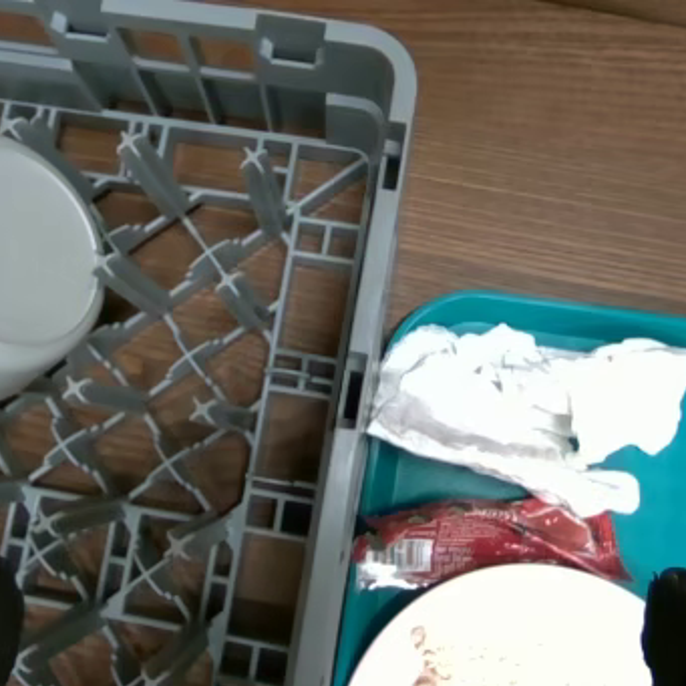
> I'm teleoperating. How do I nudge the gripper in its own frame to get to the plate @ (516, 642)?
9 centimeters right, then 19 centimeters down, then 15 centimeters forward
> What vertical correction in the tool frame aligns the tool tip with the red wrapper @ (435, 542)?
15 centimeters down
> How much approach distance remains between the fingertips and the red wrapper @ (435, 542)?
~18 centimeters
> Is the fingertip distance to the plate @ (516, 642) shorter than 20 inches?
yes
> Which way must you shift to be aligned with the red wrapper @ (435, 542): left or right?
right
